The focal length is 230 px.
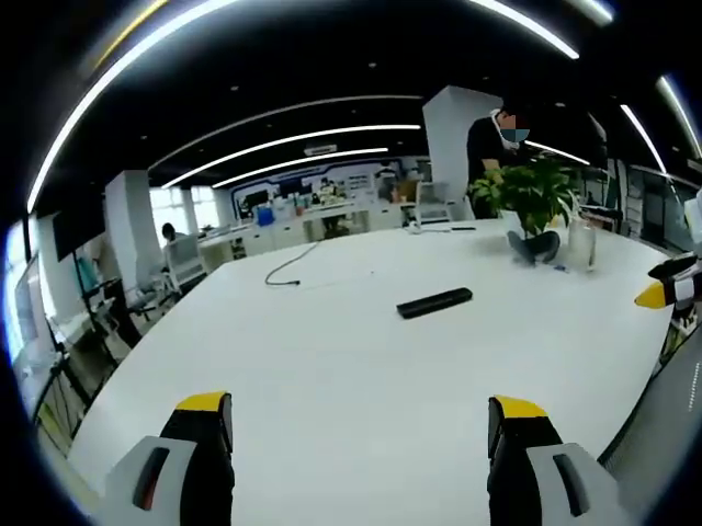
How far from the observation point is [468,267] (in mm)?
551

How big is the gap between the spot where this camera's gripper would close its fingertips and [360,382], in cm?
16.2

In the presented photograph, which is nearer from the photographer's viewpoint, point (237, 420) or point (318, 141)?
point (237, 420)

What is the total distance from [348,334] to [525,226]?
0.608 m

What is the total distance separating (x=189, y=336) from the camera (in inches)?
15.95

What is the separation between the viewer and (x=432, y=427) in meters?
0.190

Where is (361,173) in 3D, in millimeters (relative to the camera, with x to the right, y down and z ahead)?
(-27, -2229, 4446)

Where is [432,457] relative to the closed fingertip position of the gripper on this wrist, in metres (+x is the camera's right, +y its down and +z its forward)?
(0.065, 0.108, 0.033)

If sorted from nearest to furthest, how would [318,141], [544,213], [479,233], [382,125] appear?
[544,213] < [479,233] < [382,125] < [318,141]

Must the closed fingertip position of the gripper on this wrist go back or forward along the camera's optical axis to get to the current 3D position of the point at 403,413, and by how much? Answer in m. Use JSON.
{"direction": "forward", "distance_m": 0.090}

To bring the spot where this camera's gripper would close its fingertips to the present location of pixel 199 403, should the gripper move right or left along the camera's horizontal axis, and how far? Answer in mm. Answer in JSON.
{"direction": "left", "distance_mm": 69}

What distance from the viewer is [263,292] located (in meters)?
0.595

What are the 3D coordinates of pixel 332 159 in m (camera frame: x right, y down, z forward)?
(-0.662, -2.709, 4.624)

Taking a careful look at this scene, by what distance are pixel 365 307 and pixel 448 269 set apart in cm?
25.8

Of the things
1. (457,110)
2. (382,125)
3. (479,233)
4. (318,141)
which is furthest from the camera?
(318,141)

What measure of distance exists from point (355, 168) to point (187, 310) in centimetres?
466.0

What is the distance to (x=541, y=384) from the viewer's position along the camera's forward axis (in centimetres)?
19.7

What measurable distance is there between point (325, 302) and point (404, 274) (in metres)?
0.212

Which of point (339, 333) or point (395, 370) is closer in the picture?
point (395, 370)

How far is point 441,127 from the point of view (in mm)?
2743

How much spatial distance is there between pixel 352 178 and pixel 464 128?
262.0cm

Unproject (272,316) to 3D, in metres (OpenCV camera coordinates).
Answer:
(-0.189, 0.073, 0.459)

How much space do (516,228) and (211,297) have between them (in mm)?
975

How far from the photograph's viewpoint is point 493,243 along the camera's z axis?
71.8 centimetres

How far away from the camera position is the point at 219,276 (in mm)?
822

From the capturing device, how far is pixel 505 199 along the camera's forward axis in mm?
578
